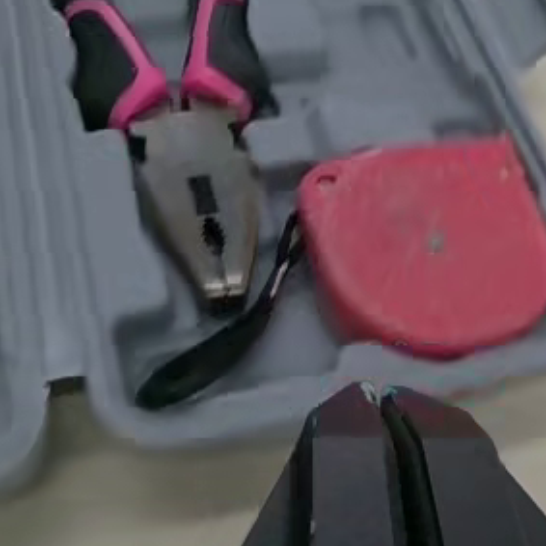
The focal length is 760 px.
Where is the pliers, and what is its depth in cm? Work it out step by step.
Pixel: (197, 176)
Edge pixels: (81, 113), (262, 68)
Size in the image = sqrt((262 - 81)**2 + (113 - 68)**2) = 187 px
True size ~ 4.9 cm
Depth = focal length * true size / size in the image = 760 * 4.9 / 187 = 19.9 cm
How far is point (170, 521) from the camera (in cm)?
16.3
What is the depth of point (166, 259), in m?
0.180
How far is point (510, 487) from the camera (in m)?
0.073
